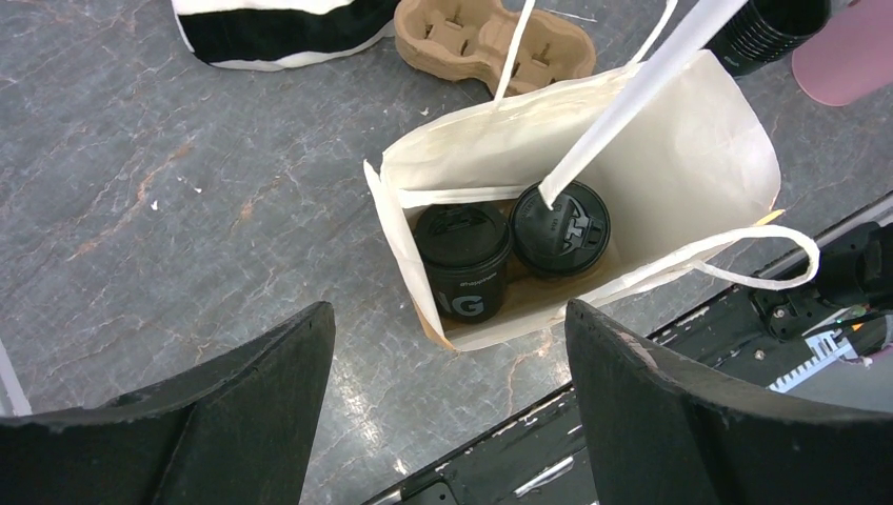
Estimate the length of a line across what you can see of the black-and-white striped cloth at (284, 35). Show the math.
Real span: about 21.0 cm
Edges: (182, 35), (385, 35)
Span in the image = 385 - 182 = 203 px
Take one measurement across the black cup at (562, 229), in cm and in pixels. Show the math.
Real span: about 8.2 cm
Edges: (514, 232), (609, 227)
Span in the image = sqrt((609 - 514)^2 + (232 - 227)^2) = 95 px
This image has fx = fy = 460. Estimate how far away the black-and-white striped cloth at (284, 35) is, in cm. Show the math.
Depth = focal length * real span / span in the image = 460 * 21.0 / 203 = 47.6 cm
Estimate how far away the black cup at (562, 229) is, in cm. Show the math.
Depth = focal length * real span / span in the image = 460 * 8.2 / 95 = 39.7 cm
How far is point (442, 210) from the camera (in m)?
0.41
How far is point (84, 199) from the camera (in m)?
0.48
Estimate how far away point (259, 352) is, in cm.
10.0
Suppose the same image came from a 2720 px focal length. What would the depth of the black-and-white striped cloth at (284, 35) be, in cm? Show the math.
Depth = focal length * real span / span in the image = 2720 * 21.0 / 203 = 281.4 cm
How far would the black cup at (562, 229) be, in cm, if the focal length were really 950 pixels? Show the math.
Depth = focal length * real span / span in the image = 950 * 8.2 / 95 = 82.0 cm
